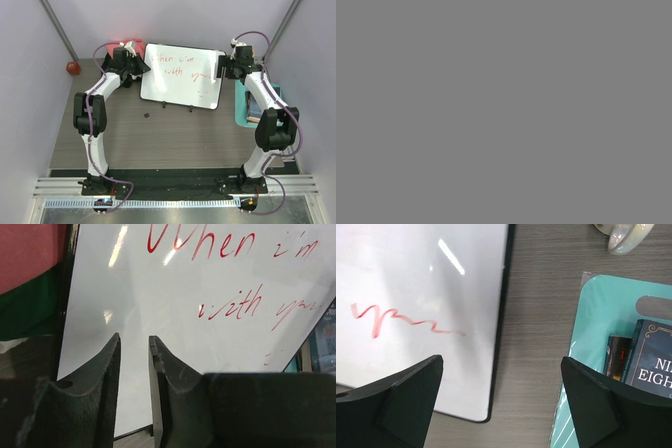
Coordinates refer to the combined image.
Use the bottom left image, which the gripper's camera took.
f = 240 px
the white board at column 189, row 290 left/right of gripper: Right
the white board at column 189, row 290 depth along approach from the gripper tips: 5 cm
